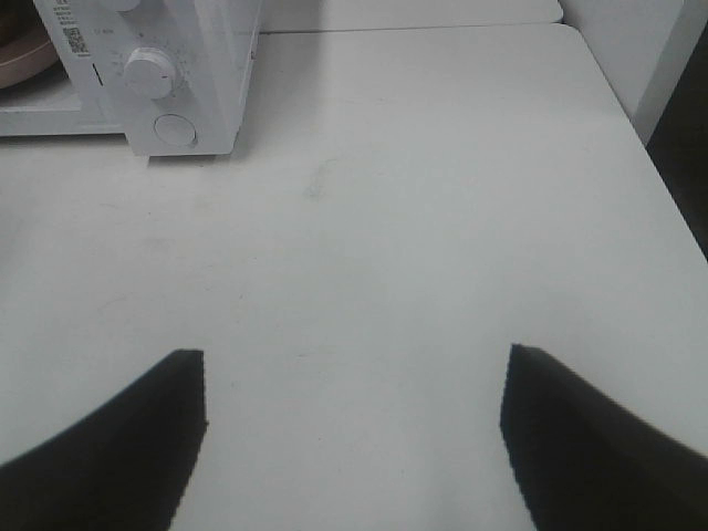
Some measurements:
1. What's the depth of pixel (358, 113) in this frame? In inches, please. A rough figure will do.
About 23 inches.
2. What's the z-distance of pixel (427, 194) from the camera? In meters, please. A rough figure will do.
About 0.50 meters.
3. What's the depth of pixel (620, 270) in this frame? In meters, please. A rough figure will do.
About 0.44 meters.
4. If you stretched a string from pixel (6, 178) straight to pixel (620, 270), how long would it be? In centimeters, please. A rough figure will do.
About 55 centimeters.
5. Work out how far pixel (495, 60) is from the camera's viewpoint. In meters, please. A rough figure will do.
About 0.64 meters.
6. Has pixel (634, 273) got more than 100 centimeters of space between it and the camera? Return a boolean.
False
